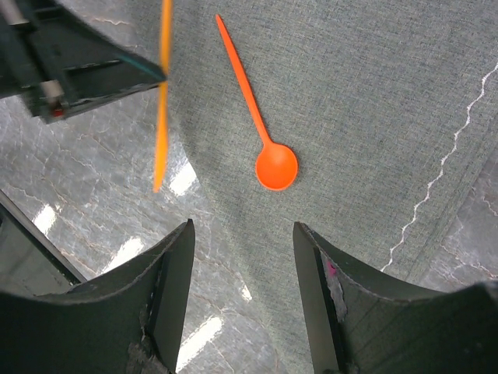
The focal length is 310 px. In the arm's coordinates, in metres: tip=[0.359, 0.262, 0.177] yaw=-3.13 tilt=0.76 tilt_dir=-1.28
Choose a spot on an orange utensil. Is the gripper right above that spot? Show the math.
Orange utensil: pixel (277, 167)
Going straight down, the gripper lands at: (283, 188)
Offset right in the picture ≈ -0.007 m
Offset up in the picture ≈ 0.019 m
Picture right, in the arm's axes = (cos(yaw), sin(yaw)) = (cos(-3.13), sin(-3.13)) = (-1.000, -0.012)
Picture up, in the arm's axes = (-sin(yaw), cos(yaw)) = (0.012, -1.000)
Move = offset right · picture right + offset up · picture up = -0.007 · (-1.000, -0.012) + 0.019 · (0.012, -1.000) = (0.007, -0.019) m
Goal = tip + move = (0.359, 0.262) + (0.007, -0.019) = (0.366, 0.243) m
Distance to move = √(0.007² + (-0.019)²) = 0.02025 m
Lined up (within 0.02 m)? 0.02025 ≥ 0.02, so no
